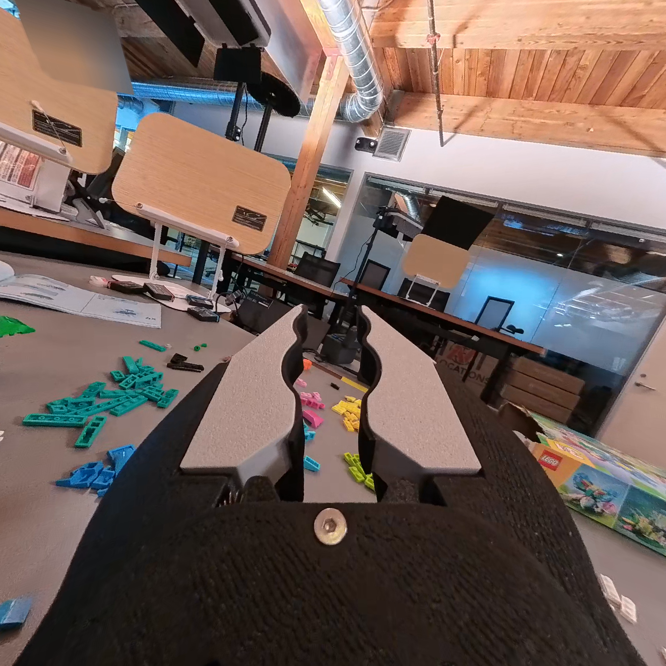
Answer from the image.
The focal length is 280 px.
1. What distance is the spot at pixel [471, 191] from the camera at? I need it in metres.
Its depth is about 3.502 m.
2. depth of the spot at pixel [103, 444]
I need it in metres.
The depth is 0.199 m.
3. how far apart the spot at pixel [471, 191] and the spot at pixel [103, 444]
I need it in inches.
Estimated: 166.9 in.
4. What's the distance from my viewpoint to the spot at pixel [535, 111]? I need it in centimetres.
312.2 cm, roughly.
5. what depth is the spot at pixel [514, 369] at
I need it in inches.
The depth is 135.3 in.
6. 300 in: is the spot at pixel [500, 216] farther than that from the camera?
No
